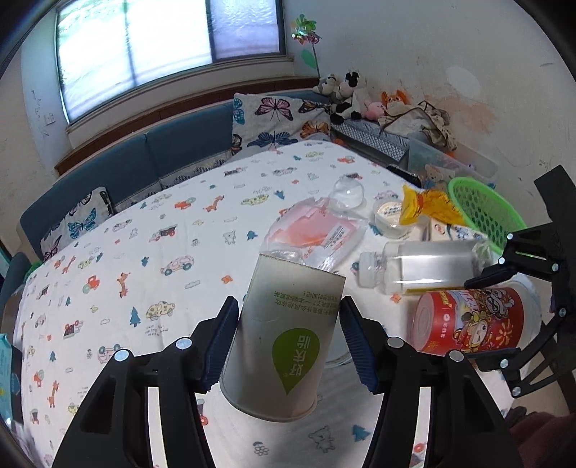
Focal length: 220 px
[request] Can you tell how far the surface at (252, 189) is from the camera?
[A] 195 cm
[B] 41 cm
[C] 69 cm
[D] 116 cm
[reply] [B] 41 cm
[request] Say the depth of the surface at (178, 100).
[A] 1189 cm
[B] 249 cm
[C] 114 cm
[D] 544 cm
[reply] [C] 114 cm
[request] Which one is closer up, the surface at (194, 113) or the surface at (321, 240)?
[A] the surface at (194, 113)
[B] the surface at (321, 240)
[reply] [B] the surface at (321, 240)
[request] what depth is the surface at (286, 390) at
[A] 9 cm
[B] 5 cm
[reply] [A] 9 cm
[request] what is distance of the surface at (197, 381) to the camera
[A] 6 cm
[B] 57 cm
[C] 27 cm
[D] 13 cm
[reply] [A] 6 cm
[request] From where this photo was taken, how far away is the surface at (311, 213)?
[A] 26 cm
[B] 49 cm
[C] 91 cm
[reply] [A] 26 cm
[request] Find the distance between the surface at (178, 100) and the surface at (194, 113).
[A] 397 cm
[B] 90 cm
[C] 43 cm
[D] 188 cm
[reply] [C] 43 cm
